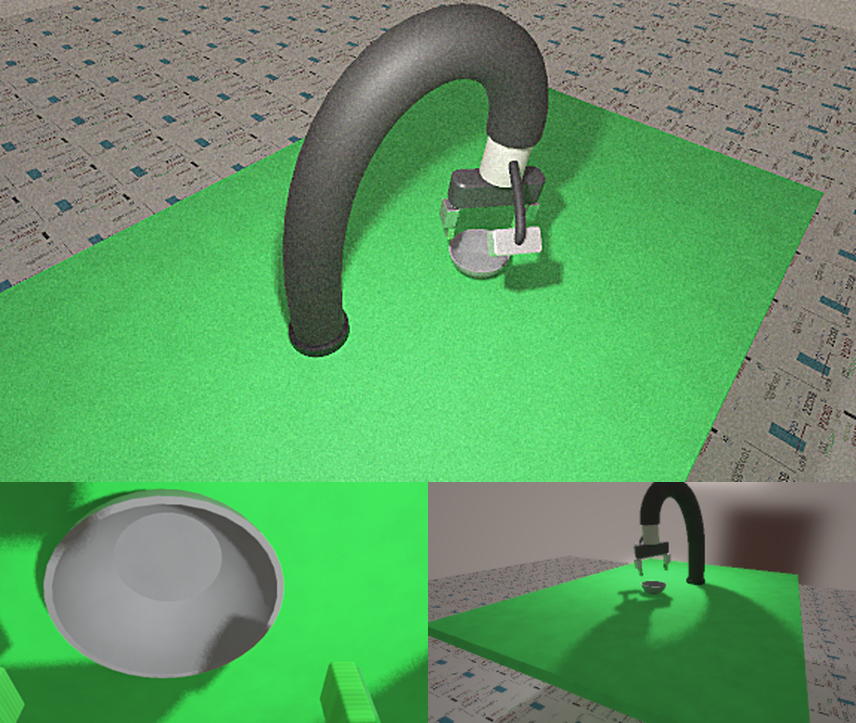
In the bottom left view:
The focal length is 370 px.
1. How far from the tips of my gripper is the bowl? Answer in a sentence.
Measured at the fingertips, my distance to the bowl is 8.0 cm.
